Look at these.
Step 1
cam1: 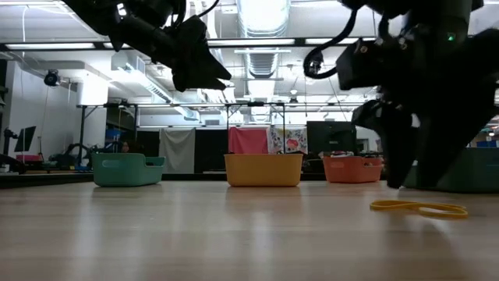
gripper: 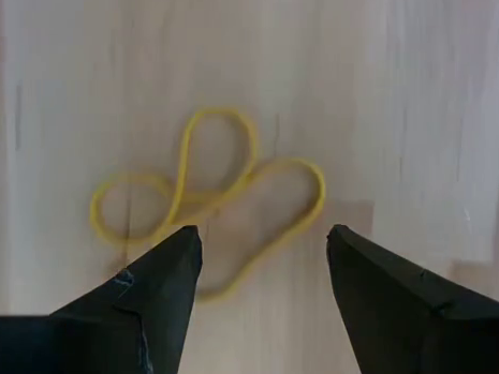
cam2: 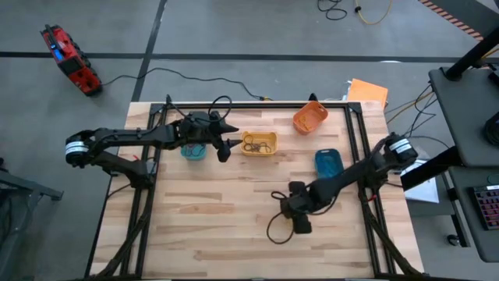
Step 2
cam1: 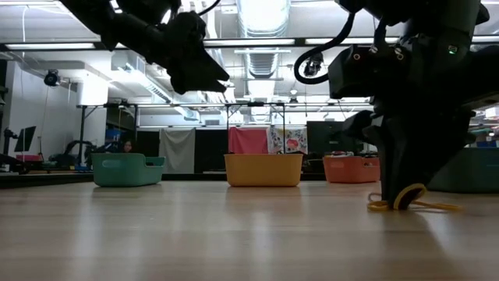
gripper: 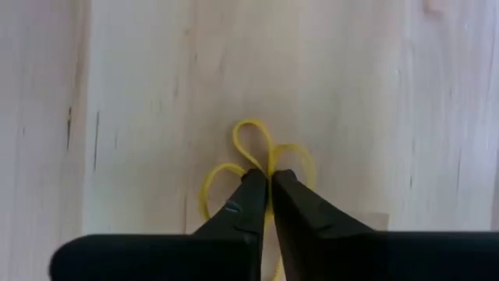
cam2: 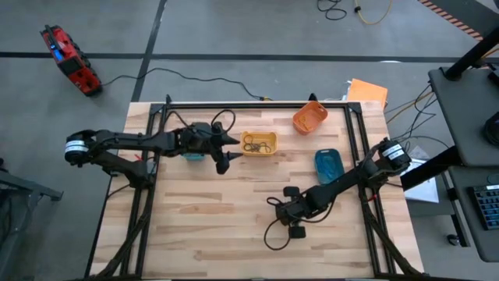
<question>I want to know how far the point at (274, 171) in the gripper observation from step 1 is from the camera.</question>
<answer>It's 12.7 cm away.</answer>
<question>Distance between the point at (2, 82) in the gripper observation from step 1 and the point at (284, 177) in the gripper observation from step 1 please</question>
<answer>Estimated: 11.0 cm.</answer>
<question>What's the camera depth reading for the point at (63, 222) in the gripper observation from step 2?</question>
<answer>The camera is 8.5 cm from the point at (63, 222) in the gripper observation from step 2.</answer>
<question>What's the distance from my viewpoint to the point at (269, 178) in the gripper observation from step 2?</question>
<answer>9.4 cm from the camera.</answer>
